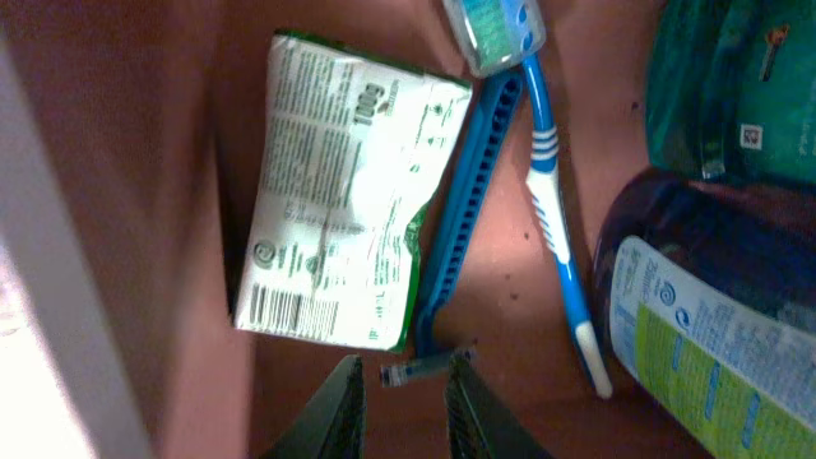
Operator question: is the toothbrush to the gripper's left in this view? no
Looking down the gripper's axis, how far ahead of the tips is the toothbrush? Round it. approx. 6 cm
